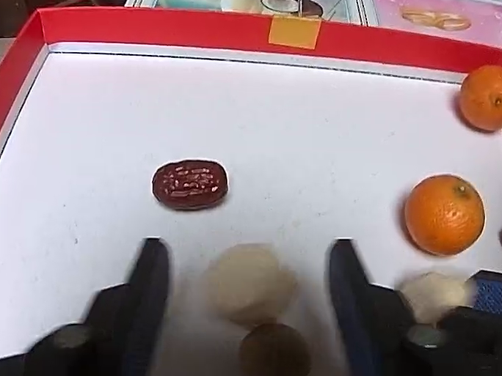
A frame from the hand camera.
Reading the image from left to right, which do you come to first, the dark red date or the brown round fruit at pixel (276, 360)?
the dark red date
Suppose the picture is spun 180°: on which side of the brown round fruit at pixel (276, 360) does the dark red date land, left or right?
right
